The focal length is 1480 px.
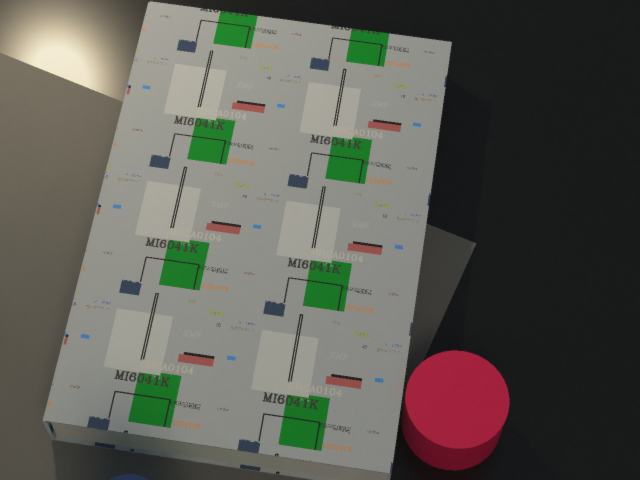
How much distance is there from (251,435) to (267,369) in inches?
1.35

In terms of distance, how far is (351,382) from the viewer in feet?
2.36

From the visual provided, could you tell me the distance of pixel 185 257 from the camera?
74.8cm

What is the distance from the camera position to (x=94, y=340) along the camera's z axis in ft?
2.39

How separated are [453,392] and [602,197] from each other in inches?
6.15

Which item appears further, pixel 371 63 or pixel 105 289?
pixel 371 63

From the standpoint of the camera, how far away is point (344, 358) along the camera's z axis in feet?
2.38

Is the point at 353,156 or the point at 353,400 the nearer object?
the point at 353,400

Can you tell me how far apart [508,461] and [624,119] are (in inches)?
8.30

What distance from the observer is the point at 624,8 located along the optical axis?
0.85 m

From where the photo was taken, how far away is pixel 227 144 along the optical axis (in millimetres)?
778

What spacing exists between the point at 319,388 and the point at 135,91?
0.639 ft

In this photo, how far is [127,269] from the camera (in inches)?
29.33

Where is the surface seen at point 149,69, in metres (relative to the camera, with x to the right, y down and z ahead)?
(-0.092, -0.092, 0.798)

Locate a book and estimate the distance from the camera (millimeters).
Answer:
(256,247), 751 millimeters

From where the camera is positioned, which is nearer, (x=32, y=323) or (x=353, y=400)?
(x=353, y=400)

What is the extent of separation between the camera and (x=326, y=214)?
76.0cm

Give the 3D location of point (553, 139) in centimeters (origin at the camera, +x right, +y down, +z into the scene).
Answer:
(12.8, -5.5, 81.5)
